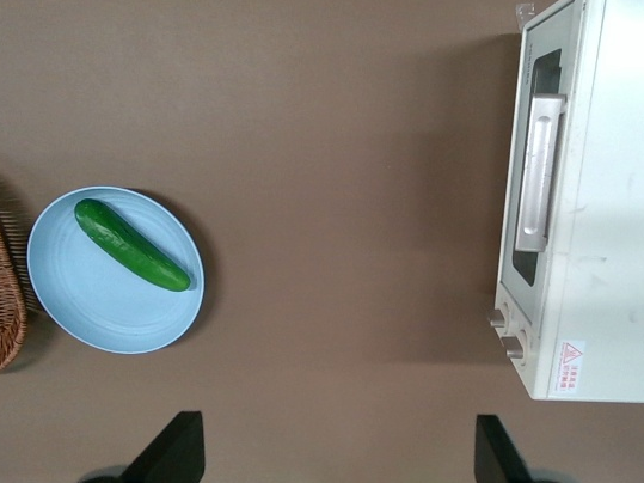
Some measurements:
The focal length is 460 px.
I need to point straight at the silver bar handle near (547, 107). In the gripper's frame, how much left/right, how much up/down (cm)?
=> 14.8 centimetres right; 14.6 centimetres up.
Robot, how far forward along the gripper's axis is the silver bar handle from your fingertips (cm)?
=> Approximately 24.2 centimetres.
